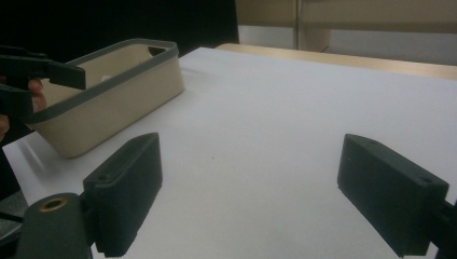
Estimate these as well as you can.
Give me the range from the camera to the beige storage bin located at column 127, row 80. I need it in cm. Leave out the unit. 37.0
